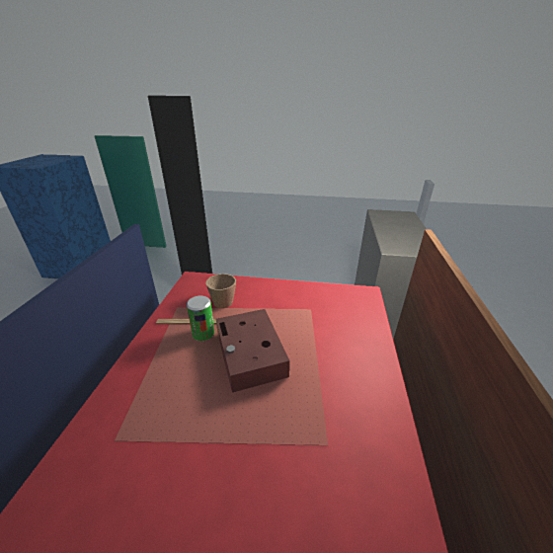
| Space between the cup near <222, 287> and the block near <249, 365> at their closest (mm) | 103 |
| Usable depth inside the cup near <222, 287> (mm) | 85 |
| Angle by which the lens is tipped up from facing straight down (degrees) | 58 |
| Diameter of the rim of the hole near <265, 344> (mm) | 25 |
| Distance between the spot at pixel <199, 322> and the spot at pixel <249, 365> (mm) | 205 |
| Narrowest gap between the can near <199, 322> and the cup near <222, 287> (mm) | 79 |
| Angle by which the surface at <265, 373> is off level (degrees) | 90 |
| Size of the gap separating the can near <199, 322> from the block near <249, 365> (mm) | 9 |
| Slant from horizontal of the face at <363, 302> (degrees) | 0 |
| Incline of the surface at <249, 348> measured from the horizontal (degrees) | 0 |
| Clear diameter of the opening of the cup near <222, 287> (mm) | 91 |
